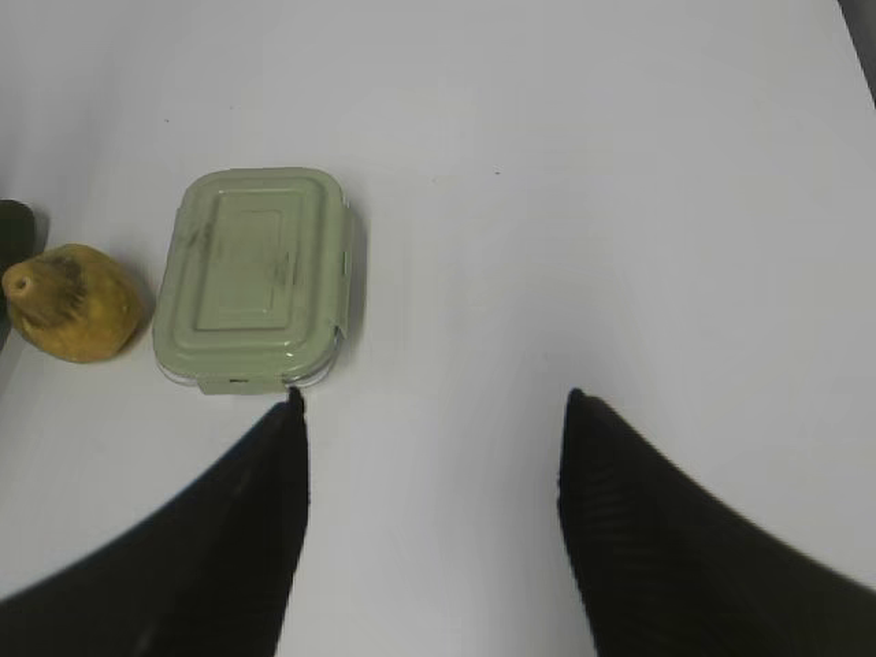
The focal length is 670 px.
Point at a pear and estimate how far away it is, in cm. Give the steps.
Position in the image: (73, 301)
Edge pixels: (56, 248), (94, 361)
Size in pixels = √((94 − 56)² + (361 − 248)²) = 119 px
Physical size ≈ 6.9 cm
Depth = focal length × physical size / size in pixels = 670 × 6.9 / 119 = 38.8 cm
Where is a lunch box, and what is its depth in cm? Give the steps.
Position in the image: (258, 279)
Edge pixels: (164, 276), (351, 285)
Size in pixels = √((351 − 164)² + (285 − 276)²) = 187 px
Physical size ≈ 10.7 cm
Depth = focal length × physical size / size in pixels = 670 × 10.7 / 187 = 38.3 cm
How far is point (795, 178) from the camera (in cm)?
47.9
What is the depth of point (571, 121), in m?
0.51
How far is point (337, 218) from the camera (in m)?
0.41
